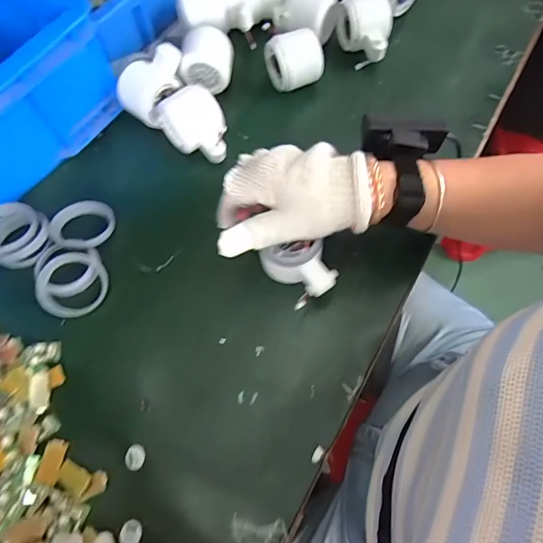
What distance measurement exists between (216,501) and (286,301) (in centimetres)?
17.8

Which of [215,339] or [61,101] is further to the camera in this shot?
[61,101]

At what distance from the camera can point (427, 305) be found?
1.765 ft

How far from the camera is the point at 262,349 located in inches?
14.47

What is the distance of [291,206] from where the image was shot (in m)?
0.319

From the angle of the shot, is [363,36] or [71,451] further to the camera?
[363,36]

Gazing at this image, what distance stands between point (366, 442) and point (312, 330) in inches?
6.13

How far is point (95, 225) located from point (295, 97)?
0.935 feet

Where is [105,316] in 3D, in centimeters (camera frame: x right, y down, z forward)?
(-15.9, 4.4, 39.1)

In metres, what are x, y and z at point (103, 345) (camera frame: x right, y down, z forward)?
(-0.156, 0.069, 0.379)

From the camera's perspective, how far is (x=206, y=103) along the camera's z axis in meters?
0.433

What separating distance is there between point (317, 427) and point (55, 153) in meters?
0.398

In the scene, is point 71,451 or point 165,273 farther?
point 165,273

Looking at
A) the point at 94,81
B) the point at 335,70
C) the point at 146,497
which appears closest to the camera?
the point at 146,497

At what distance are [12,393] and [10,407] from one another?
12 mm

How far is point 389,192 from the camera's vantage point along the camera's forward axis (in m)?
0.313

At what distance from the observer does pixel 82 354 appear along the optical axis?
0.376 meters

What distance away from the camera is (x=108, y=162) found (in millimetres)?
472

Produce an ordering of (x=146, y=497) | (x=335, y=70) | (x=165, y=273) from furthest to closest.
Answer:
(x=335, y=70) > (x=165, y=273) > (x=146, y=497)

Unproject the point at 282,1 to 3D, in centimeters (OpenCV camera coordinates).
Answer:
(1.6, -35.9, 53.0)

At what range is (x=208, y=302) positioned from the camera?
393mm

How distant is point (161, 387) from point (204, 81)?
0.356 meters

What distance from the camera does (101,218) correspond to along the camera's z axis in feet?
1.421
